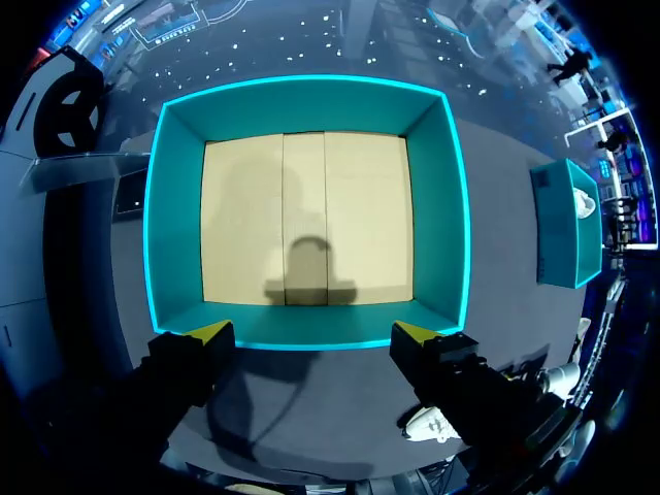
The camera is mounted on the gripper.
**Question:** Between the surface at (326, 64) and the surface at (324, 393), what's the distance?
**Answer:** 64.4 centimeters.

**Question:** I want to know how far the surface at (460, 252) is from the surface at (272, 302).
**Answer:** 27.7 centimeters.

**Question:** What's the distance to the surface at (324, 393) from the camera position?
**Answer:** 34.2 centimeters.

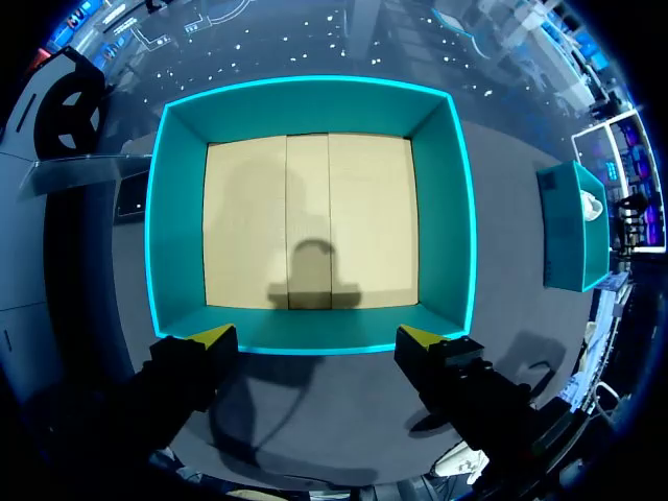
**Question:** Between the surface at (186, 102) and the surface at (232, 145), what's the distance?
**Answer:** 13.3 centimeters.

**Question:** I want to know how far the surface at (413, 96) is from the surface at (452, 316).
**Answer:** 28.2 centimeters.

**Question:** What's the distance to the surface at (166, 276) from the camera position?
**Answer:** 22.5 centimeters.

